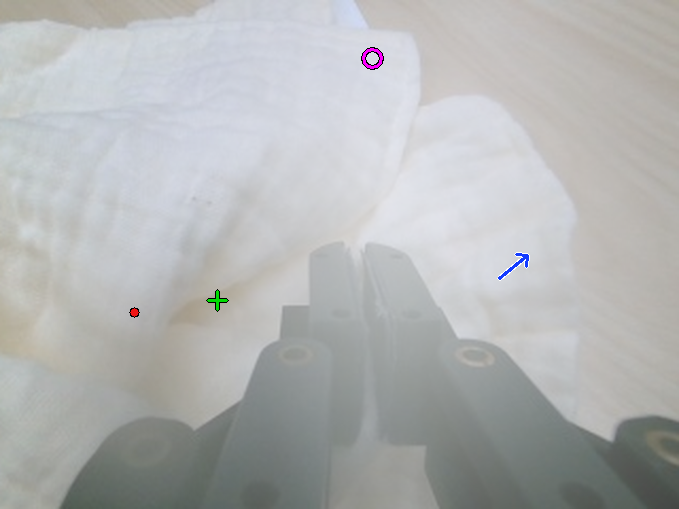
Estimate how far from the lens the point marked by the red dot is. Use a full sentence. The camera is separated from the point marked by the red dot by 107 mm.
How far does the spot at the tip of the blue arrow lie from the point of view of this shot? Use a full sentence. From the viewpoint of this photo, the spot at the tip of the blue arrow is 96 mm away.
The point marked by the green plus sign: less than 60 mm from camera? No.
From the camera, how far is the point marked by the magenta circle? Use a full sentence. The z-distance from the camera to the point marked by the magenta circle is 134 mm.
